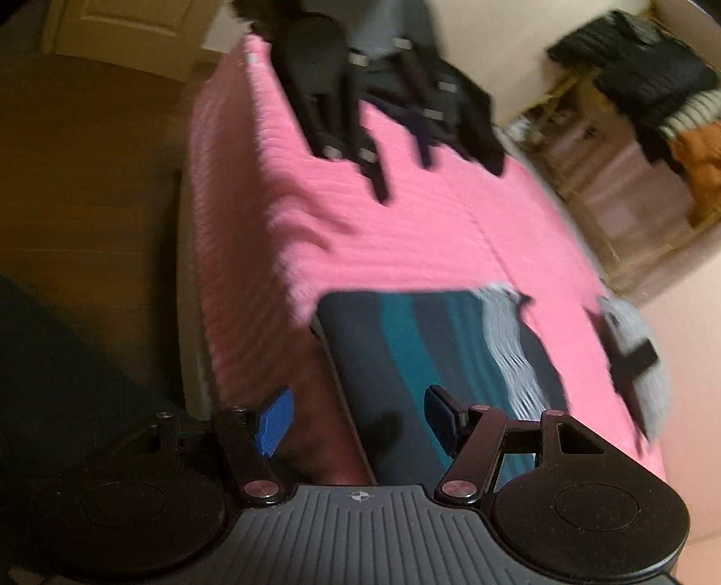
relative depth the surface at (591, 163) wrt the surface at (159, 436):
155.6 cm
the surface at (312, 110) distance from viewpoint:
15.6 cm
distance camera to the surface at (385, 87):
17.5 cm
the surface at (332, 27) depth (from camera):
13.1 cm
